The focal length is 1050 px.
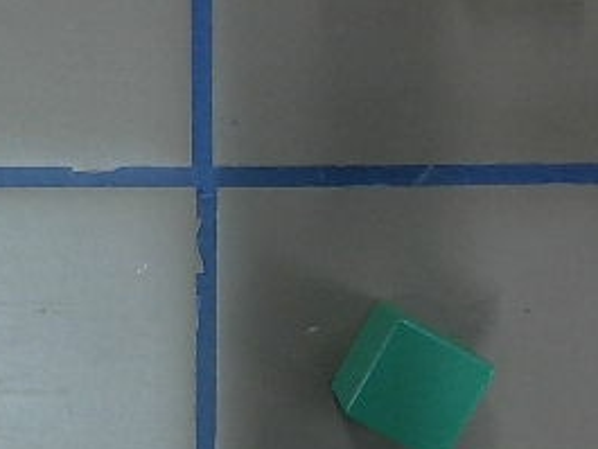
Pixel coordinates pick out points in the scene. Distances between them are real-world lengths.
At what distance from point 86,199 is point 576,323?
24.1 centimetres

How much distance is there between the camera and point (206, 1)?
487 millimetres

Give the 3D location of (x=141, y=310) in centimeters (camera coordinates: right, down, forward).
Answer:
(-7.6, 4.1, 49.7)

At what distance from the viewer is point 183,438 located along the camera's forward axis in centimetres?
50.6

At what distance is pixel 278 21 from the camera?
1.614 ft

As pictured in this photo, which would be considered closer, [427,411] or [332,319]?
[427,411]

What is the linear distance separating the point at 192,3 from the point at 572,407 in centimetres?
26.5

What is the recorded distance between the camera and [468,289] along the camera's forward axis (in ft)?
1.686

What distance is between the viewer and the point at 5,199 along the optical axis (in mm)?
485

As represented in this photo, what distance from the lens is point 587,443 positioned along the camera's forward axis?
20.78 inches

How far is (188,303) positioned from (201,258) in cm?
2.3

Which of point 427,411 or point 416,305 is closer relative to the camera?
point 427,411

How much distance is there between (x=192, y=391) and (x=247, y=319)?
4.4 centimetres

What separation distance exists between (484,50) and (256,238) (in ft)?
0.449

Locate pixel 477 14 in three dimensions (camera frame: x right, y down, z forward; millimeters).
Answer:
(81, -97, 502)

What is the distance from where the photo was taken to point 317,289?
50.6 centimetres

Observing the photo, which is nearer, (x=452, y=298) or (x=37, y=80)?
(x=37, y=80)

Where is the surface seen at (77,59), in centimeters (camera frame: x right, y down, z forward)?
(-10.3, -7.8, 48.3)

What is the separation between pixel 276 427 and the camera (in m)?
0.511

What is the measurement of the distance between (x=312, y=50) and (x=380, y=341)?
13.9cm

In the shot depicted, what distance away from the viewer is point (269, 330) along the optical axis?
506 millimetres
